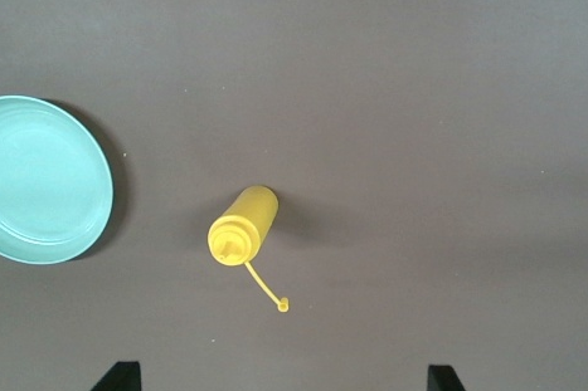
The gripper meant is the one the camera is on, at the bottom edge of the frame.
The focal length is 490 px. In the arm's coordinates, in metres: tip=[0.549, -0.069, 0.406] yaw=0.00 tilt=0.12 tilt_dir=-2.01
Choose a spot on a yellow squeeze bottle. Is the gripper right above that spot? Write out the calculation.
Yellow squeeze bottle: pixel (237, 234)
Going straight down, the gripper lands at: (325, 171)
Error right in the picture ~ -0.073 m
Error up in the picture ~ -0.030 m
Picture right, in the arm's axes = (cos(yaw), sin(yaw)) = (cos(0.00), sin(0.00)) = (1.000, 0.000)
Picture up, in the arm's axes = (-sin(yaw), cos(yaw)) = (0.000, 1.000)
Move = error right * picture right + error up * picture up = -0.073 * (1.000, 0.000) + (-0.030) * (0.000, 1.000) = (-0.073, -0.030) m
New position = tip + move = (0.549, -0.069) + (-0.073, -0.030) = (0.476, -0.099) m
Distance to move = sqrt((-0.073)**2 + (-0.030)**2) = 0.079 m
Lined up (within 0.02 m)? 0.079 >= 0.02, so no
